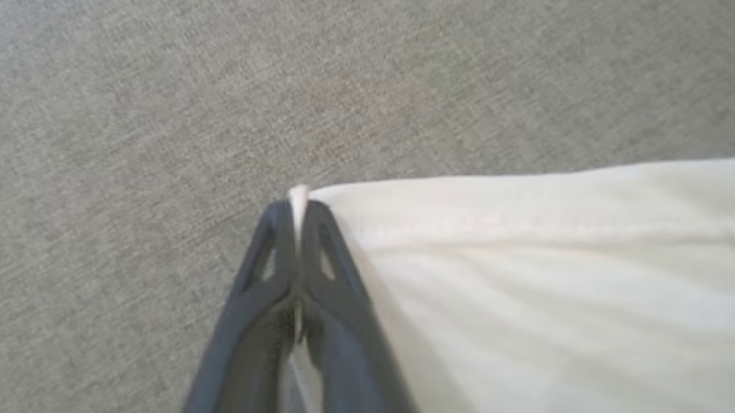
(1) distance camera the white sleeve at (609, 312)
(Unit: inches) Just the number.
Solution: 4
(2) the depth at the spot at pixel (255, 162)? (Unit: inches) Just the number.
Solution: 4
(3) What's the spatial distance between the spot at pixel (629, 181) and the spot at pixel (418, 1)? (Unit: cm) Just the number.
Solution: 6
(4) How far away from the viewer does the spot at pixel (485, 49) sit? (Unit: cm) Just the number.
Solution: 11
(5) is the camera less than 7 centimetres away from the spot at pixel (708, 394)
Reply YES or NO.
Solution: NO
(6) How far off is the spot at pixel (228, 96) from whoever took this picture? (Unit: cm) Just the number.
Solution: 10
